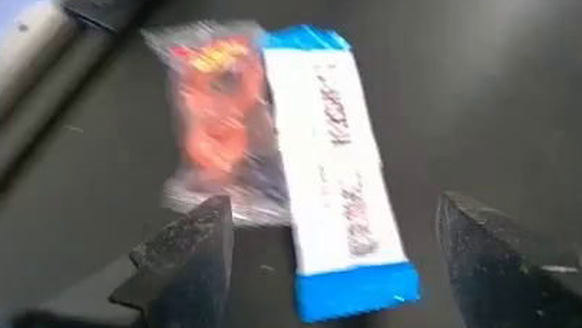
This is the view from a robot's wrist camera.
[request] What's the distance from my viewpoint to the blue-and-white bar at (341, 196)?
A: 0.277 m
B: 0.146 m
C: 0.528 m
D: 0.076 m
[reply] B
[request] Please tell me the depth of the red-orange packet at (214, 122) as seen from the camera.
A: 0.152 m
B: 0.071 m
[reply] A
[request] Quick one: depth of the point at (406, 75)?
A: 0.098 m
B: 0.056 m
C: 0.173 m
D: 0.305 m
[reply] C
[request] Camera distance of the point at (241, 181)?
A: 0.034 m
B: 0.147 m
C: 0.071 m
[reply] B
[request] Can you tell how far the point at (359, 100) is from the camera?
A: 0.159 m
B: 0.335 m
C: 0.705 m
D: 1.487 m
[reply] A
[request] What's the depth to the point at (379, 99)?
A: 0.085 m
B: 0.167 m
C: 0.043 m
[reply] B
[request] Which is further into the scene, the point at (301, 35) or the point at (75, 179)?
A: the point at (75, 179)
B: the point at (301, 35)
[reply] B
